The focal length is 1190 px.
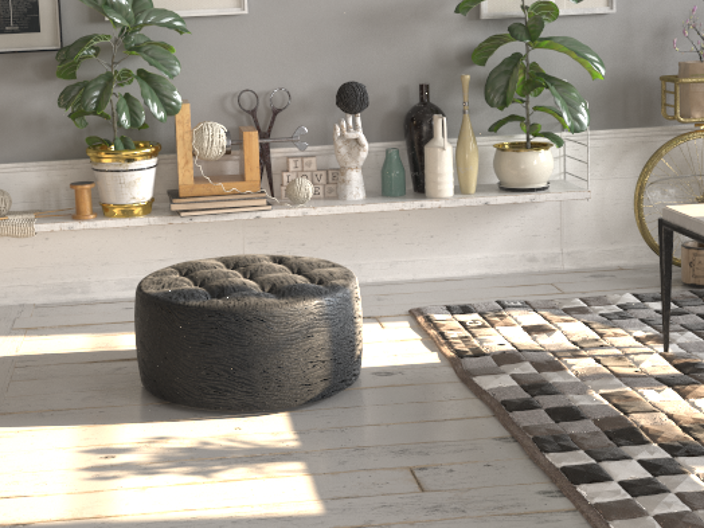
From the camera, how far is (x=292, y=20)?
4856mm

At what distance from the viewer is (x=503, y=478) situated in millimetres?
3143

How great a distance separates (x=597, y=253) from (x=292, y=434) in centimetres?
228

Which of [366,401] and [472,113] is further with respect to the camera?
[472,113]

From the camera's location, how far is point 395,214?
201 inches

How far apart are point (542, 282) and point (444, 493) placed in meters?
2.14

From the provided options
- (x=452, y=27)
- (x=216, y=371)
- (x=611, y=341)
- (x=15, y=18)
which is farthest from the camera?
(x=452, y=27)

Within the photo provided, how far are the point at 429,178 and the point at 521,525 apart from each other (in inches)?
84.9

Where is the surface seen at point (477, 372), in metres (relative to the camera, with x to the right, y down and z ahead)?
(0.39, 0.34, 3.88)

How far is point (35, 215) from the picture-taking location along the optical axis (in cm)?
469

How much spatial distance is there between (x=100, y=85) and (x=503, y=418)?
196 cm

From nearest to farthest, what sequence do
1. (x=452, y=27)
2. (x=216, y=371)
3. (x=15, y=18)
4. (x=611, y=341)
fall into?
1. (x=216, y=371)
2. (x=611, y=341)
3. (x=15, y=18)
4. (x=452, y=27)

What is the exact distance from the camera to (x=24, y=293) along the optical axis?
489 cm

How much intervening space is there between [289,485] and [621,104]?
2754mm

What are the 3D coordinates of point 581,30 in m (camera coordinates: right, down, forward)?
(0.97, -0.99, 5.08)

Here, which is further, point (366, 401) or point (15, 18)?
point (15, 18)

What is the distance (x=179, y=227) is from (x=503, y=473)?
2206 millimetres

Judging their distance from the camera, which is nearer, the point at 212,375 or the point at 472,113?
the point at 212,375

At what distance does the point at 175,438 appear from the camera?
343 centimetres

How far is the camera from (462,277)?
5178 mm

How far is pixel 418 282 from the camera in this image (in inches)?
201

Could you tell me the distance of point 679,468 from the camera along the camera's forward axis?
3.15m

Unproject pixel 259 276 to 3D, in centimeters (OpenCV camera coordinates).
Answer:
(-30, 4, 385)
